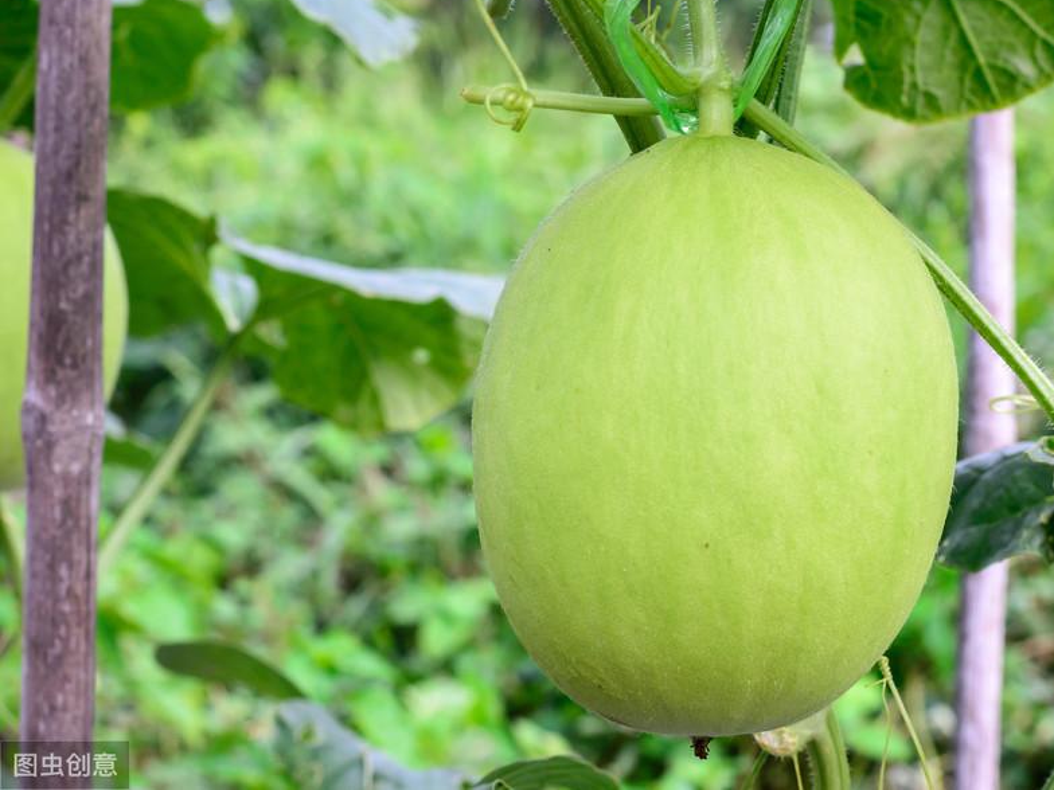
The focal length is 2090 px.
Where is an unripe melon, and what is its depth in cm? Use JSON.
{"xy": [713, 437], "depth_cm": 49.0}
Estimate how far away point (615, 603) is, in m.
0.500
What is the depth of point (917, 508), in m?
0.512
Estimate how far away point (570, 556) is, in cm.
50.1
